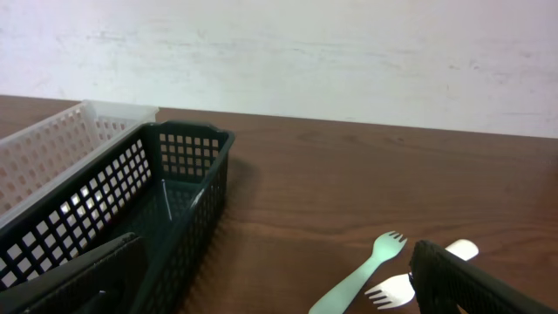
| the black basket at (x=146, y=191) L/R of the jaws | left |
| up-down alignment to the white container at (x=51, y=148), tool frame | down: 0.07m |
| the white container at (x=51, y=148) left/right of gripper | left |
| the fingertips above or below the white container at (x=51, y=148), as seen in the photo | below |
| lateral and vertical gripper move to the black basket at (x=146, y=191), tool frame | left: 0.17m / down: 0.13m |
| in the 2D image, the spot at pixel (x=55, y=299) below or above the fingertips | below |
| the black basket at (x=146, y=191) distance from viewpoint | 0.37m |
